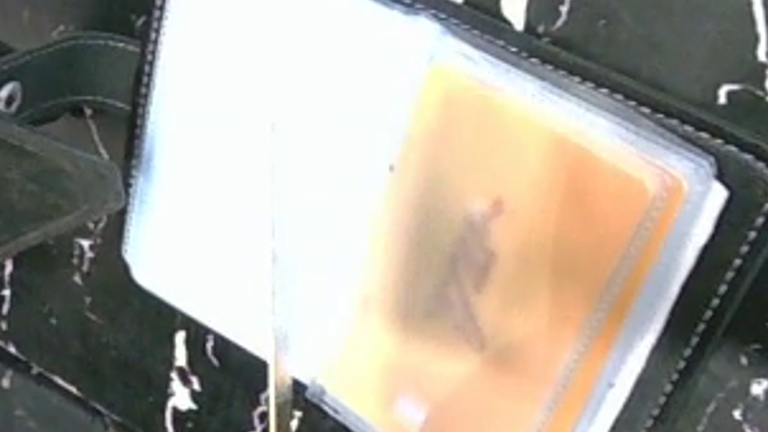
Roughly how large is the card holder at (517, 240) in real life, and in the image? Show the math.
Real span ≈ 14.8 cm
Edges: (139, 117), (692, 368)
Span in pixels = sqrt((692 - 139)^2 + (368 - 117)^2) = 607 px
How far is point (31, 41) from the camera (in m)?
0.289
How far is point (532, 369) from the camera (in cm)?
21.0
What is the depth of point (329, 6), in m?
0.215
